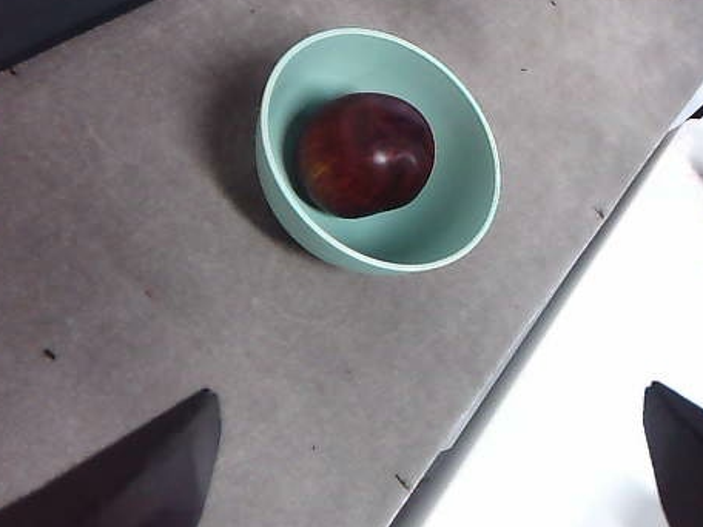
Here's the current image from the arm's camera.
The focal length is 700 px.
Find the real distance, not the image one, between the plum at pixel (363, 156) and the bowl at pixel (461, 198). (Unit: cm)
Just about 6.8cm.
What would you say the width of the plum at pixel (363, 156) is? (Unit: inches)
I'd estimate 2.5in.
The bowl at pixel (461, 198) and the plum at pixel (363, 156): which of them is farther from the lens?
I'd go with the bowl.
